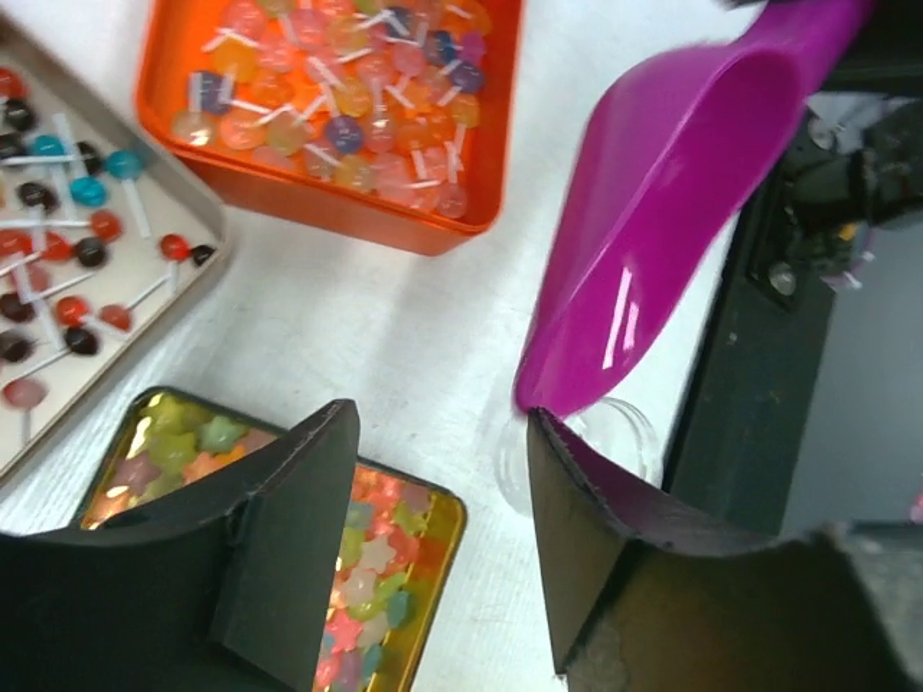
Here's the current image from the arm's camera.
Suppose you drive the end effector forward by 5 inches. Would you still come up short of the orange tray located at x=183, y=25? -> Yes
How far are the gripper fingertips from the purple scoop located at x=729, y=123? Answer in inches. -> 4.5
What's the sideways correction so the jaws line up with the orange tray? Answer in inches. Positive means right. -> -5.7
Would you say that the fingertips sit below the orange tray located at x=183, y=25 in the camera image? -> Yes
